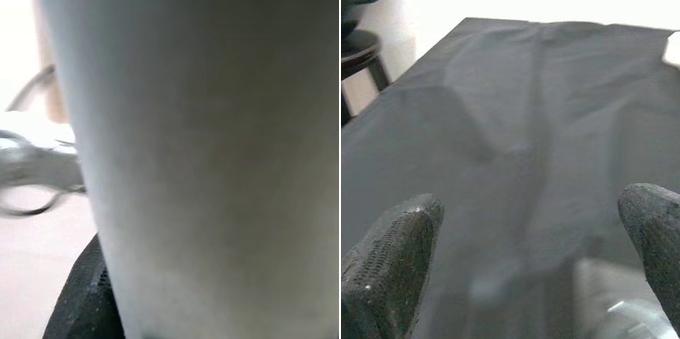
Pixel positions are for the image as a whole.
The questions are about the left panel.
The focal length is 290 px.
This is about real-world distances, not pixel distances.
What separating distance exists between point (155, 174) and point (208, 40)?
23 mm

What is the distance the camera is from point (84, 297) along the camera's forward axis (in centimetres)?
6.6

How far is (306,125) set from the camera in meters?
0.042

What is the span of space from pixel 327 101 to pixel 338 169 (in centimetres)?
1.1

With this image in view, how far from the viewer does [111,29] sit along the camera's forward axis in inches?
1.72

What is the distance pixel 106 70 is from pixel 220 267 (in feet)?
0.135

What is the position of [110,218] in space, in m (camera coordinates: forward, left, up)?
(0.061, 0.012, -0.010)

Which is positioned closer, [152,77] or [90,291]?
[152,77]

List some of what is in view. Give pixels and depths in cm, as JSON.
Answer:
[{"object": "held leg", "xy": [223, 162], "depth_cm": 4.6}]

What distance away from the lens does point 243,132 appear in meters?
0.044

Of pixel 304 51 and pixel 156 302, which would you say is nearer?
pixel 304 51

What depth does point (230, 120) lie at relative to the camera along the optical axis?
4.3 cm

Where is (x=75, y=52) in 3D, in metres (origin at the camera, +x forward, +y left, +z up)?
(0.049, 0.016, 0.020)

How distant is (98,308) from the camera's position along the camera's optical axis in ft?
0.211

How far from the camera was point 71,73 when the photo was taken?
5.3cm

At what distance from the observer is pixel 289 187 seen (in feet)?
0.151

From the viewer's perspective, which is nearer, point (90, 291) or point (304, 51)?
point (304, 51)
